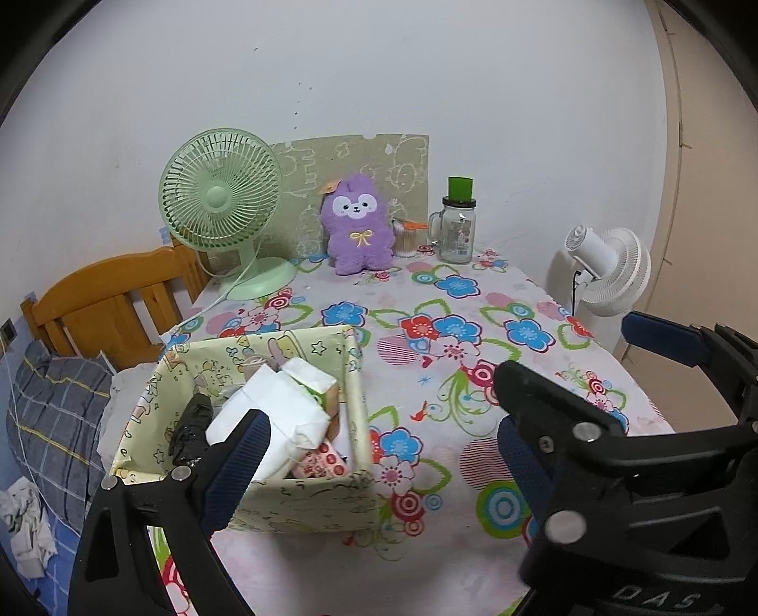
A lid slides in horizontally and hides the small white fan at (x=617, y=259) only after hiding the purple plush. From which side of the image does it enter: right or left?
Left.
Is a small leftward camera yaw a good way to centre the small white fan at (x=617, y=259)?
No.
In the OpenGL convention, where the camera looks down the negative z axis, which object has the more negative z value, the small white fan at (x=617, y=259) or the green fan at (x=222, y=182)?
The small white fan.
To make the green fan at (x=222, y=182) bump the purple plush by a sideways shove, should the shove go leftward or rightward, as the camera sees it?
Rightward.
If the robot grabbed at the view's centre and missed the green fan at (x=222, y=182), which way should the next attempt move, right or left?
Left.
